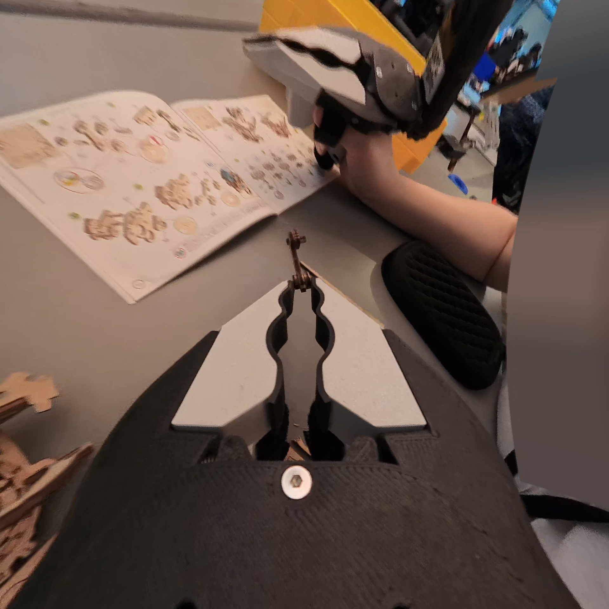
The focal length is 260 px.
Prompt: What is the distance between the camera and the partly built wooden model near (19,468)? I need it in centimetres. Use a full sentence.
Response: Looking through the camera, the partly built wooden model near (19,468) is about 9.9 centimetres away.

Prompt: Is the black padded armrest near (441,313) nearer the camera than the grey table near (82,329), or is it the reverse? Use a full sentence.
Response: Depth-wise, of the black padded armrest near (441,313) and the grey table near (82,329), the nearer is the grey table.

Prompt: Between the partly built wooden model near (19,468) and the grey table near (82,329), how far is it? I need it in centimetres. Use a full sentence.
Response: In the real scene, the grey table near (82,329) and the partly built wooden model near (19,468) are separated by 6.4 centimetres, point to point.

